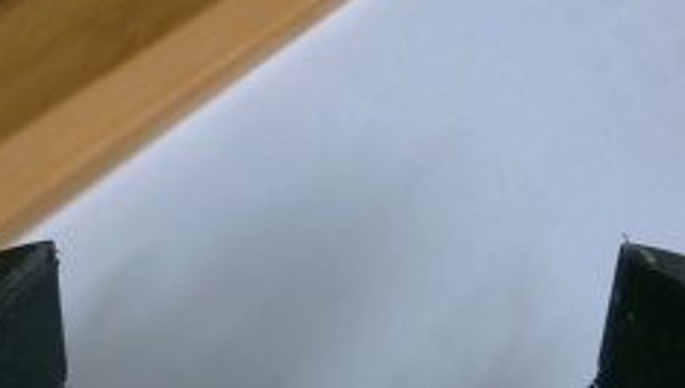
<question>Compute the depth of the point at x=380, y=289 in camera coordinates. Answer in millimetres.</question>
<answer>151 mm</answer>
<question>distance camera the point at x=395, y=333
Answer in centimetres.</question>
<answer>14.5 cm</answer>
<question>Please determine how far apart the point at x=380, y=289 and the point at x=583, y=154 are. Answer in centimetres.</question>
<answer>7.1 cm</answer>
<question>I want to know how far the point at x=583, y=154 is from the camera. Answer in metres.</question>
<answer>0.180 m</answer>
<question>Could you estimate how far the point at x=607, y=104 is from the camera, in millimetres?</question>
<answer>192 mm</answer>
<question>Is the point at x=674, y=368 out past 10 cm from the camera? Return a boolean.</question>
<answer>false</answer>
